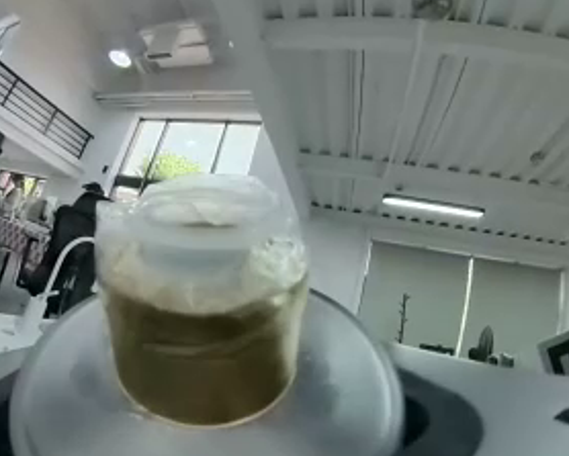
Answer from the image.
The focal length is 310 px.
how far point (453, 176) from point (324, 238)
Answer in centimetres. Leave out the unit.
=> 236.1
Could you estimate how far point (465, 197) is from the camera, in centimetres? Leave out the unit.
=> 352.6
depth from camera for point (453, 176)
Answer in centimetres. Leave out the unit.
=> 338.3
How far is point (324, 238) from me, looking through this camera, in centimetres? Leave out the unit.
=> 527.6
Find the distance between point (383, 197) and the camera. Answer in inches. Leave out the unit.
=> 143.0
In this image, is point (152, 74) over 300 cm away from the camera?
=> Yes.
